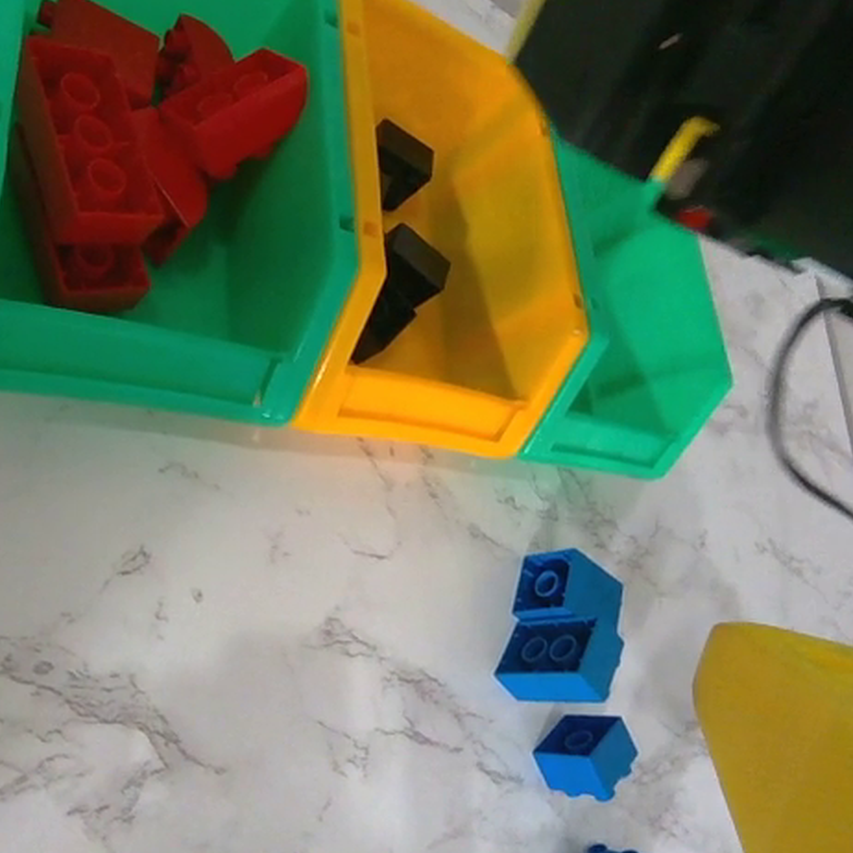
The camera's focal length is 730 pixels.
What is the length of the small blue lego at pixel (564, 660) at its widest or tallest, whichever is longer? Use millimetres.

Looks like 52 millimetres.

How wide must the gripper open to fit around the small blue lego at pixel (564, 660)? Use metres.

Probably around 0.034 metres.

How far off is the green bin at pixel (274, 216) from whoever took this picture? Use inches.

Its depth is about 10.8 inches.

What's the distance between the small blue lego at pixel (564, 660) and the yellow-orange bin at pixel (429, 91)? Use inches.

Roughly 10.5 inches in a straight line.

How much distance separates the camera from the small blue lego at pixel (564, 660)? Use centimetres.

The depth is 30.9 centimetres.

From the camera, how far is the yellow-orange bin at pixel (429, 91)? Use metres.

It's about 0.339 metres away.

